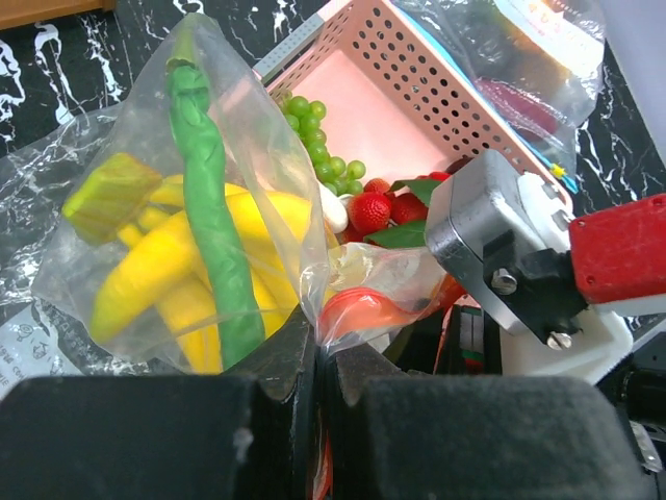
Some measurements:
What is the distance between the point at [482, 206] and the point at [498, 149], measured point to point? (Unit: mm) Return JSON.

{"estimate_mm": 342}

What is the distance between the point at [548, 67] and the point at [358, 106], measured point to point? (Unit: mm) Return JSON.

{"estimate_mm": 192}

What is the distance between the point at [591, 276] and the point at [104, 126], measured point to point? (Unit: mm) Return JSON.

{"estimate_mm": 383}

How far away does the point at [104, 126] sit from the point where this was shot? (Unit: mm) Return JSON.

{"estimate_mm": 351}

